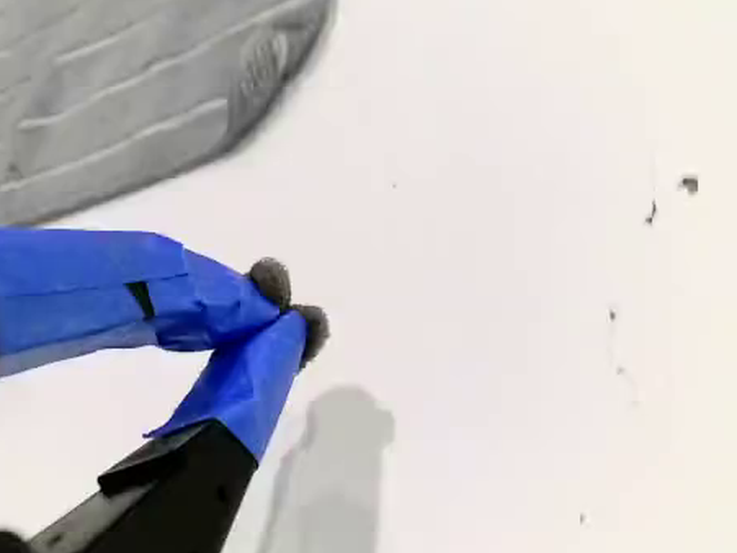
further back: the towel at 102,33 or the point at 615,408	towel at 102,33
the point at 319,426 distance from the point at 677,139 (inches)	4.0
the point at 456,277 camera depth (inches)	6.7
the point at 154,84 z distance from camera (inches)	10.1
